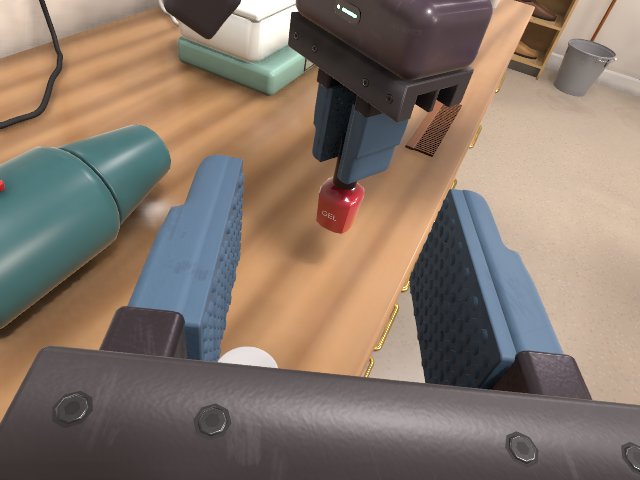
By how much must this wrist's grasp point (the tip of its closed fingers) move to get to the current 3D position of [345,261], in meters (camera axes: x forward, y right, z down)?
(0.255, 0.017, 0.023)

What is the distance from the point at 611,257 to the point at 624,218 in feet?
1.056

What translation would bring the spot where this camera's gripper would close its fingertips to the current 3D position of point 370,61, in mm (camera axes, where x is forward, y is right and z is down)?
(93, 20, -84)

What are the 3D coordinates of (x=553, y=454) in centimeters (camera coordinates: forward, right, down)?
(6.4, 3.3, 3.0)

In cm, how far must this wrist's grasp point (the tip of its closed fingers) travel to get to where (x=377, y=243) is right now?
28.2

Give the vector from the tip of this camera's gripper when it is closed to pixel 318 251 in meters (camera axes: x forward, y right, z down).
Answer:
(0.259, -0.006, 0.014)

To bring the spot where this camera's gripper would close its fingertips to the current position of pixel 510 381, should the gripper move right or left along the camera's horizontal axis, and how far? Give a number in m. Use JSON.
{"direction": "right", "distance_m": 0.031}

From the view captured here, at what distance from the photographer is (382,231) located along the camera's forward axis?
42.2cm

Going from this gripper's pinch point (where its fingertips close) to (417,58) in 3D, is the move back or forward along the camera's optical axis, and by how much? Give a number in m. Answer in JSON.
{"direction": "forward", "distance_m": 0.072}

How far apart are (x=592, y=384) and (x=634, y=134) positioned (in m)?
1.910

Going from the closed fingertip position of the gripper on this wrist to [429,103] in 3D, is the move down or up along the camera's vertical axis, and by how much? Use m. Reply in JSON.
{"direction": "up", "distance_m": 0.066}

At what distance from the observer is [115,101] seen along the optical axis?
0.509 m

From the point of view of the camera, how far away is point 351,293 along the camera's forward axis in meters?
0.362

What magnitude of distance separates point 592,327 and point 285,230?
4.701ft

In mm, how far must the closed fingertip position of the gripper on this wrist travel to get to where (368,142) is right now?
145

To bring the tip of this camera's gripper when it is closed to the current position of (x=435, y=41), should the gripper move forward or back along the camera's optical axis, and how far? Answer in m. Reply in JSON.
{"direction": "forward", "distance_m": 0.070}

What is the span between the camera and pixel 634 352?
1.418m

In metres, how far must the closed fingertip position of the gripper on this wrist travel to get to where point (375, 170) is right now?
0.169

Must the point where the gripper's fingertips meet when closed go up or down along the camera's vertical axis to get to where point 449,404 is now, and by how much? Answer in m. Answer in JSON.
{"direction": "down", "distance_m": 0.029}

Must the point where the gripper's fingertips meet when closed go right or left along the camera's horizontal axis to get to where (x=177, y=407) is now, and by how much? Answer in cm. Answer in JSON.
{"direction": "left", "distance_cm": 2.4}
